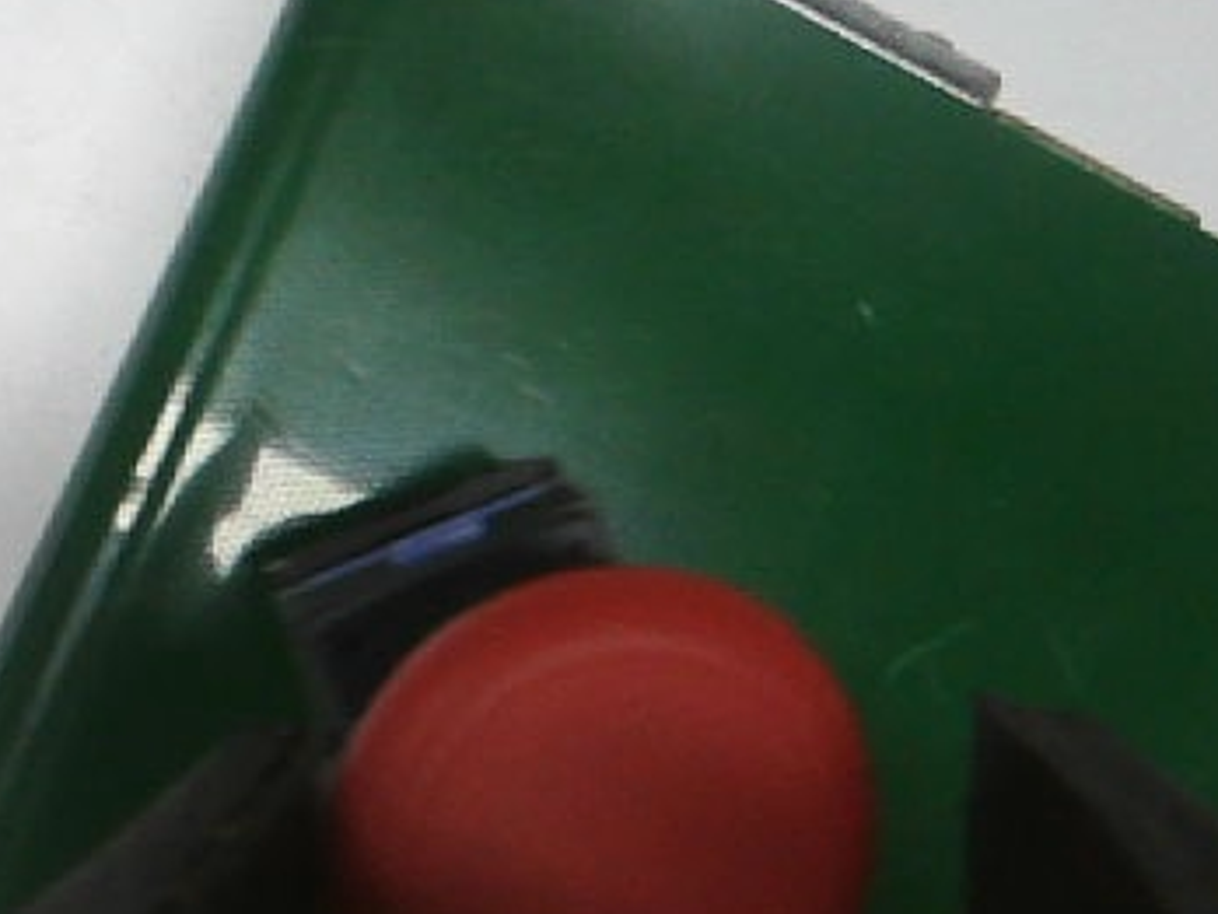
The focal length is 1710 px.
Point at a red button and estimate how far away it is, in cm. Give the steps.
Location: (607, 817)
Endpoints: (337, 850), (869, 850)
Size in pixels = 869 - 337 = 532 px
Physical size ≈ 3.5 cm
Distance from the camera = focal length × physical size / size in pixels = 1710 × 3.5 / 532 = 11.2 cm
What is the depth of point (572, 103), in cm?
19.2
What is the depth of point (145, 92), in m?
0.249
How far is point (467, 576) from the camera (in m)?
0.172
